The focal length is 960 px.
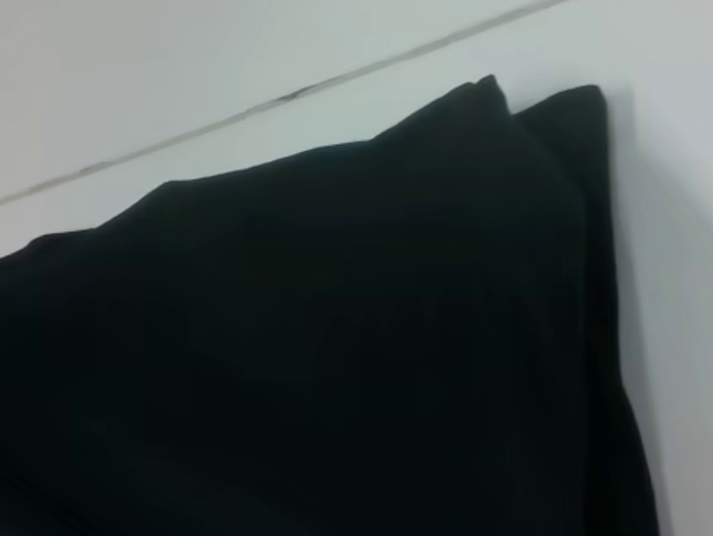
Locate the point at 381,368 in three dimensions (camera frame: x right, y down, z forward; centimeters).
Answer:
(0.7, 3.0, 28.7)

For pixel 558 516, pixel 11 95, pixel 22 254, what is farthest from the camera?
pixel 11 95

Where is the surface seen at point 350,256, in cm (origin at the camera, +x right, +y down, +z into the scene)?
(-0.2, -0.4, 31.1)

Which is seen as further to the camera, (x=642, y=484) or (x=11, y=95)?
(x=11, y=95)

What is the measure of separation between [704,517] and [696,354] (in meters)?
0.042

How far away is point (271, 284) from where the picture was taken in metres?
0.322

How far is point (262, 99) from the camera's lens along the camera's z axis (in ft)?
1.290

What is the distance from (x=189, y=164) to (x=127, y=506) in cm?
14.8

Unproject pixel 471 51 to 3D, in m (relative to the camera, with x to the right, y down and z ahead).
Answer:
(0.041, -0.078, 0.342)

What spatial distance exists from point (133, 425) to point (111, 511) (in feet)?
0.093

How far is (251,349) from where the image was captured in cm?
31.7

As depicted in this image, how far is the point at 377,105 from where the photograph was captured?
1.162 ft

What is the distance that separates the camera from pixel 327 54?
1.266ft

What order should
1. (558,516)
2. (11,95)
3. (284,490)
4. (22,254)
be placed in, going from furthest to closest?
(11,95) → (22,254) → (284,490) → (558,516)

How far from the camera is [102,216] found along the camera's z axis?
1.340 feet

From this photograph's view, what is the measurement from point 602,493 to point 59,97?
1.146ft

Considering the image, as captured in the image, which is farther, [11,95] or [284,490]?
[11,95]

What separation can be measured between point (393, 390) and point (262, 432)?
4.6 cm

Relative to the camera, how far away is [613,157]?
0.289 meters

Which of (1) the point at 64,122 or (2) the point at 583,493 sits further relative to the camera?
(1) the point at 64,122

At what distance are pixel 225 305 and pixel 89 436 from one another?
6.3 cm

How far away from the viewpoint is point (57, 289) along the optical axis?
1.197 feet

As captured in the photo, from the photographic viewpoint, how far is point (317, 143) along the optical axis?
361 millimetres
